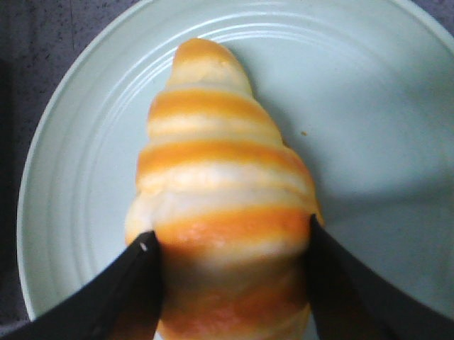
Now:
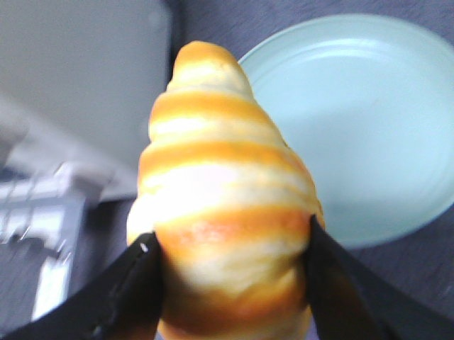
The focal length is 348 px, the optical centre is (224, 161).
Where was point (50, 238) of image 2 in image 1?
out of view
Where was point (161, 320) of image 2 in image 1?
moved
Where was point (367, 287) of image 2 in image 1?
on the gripper
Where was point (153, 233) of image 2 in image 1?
moved
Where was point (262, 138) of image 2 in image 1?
moved
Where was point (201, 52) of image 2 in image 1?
moved
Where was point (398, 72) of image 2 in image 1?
[326, 88]
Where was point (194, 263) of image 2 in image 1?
moved
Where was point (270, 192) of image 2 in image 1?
moved
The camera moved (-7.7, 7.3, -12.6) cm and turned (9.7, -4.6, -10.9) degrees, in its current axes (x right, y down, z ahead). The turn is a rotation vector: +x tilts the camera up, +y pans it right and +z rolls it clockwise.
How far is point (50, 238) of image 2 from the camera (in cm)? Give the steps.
Match in image 1: out of view, so can't triangulate
Depth by eye ≈ 28.6 cm
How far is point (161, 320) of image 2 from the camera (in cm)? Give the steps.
Match in image 1: it moved, so can't triangulate
Depth by eye ≈ 11.0 cm
